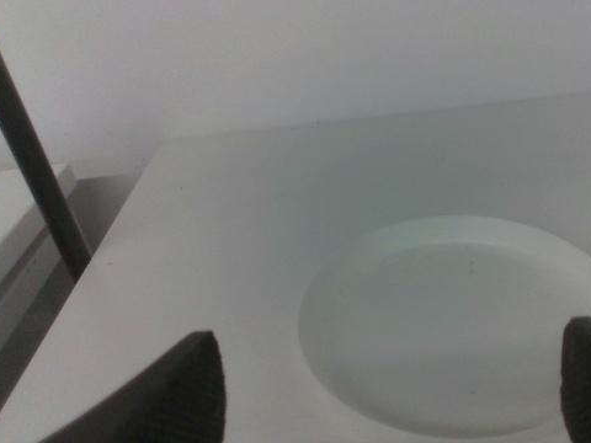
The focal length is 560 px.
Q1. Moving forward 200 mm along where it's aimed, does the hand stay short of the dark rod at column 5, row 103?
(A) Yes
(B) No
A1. A

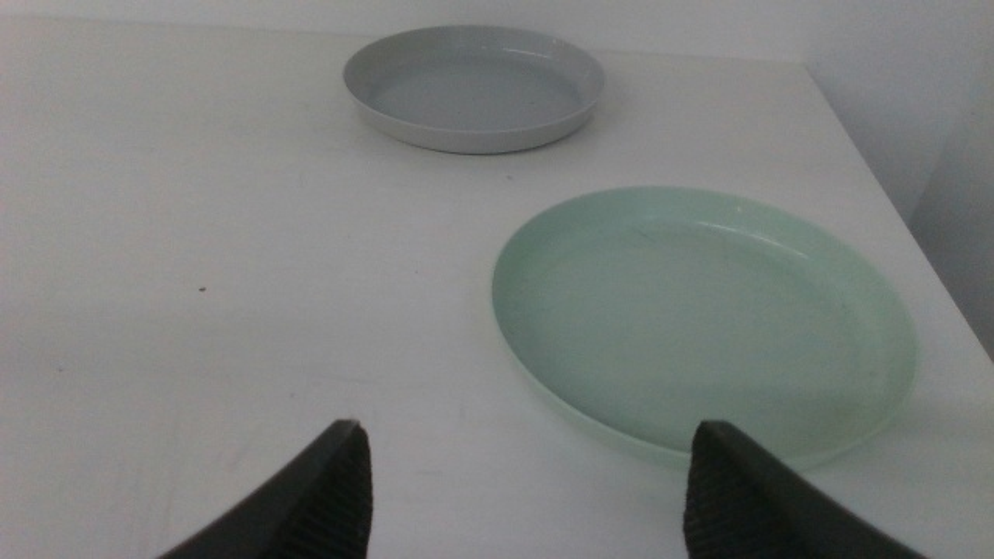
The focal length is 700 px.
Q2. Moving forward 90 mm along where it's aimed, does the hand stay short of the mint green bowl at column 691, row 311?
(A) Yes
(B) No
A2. A

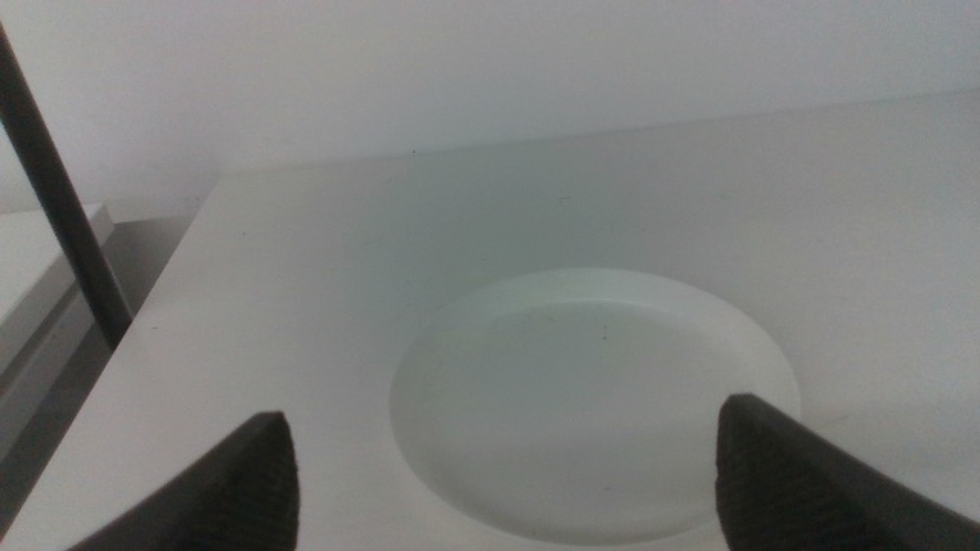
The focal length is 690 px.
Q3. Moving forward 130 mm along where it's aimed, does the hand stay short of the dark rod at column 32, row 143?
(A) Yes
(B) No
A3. A

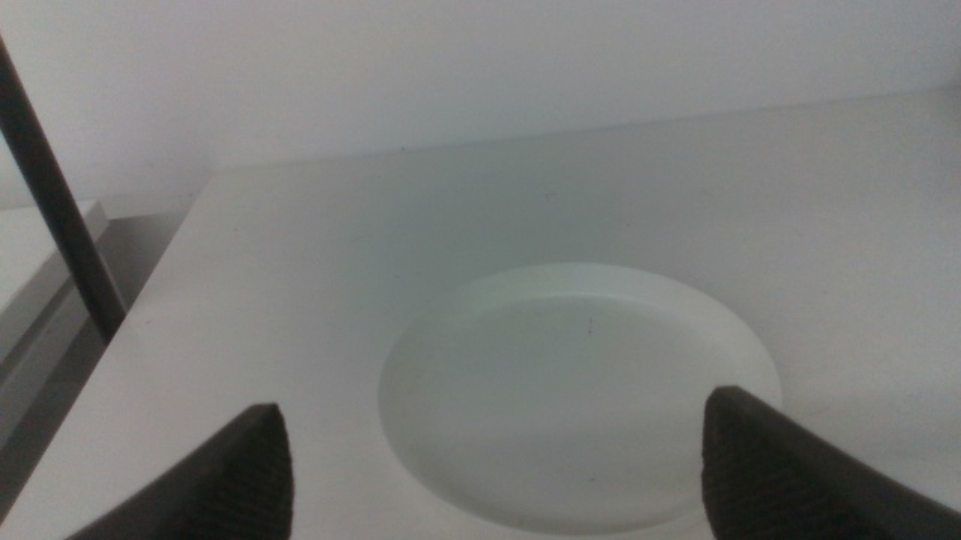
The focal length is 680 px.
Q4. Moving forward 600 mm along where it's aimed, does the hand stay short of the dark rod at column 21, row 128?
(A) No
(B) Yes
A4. A

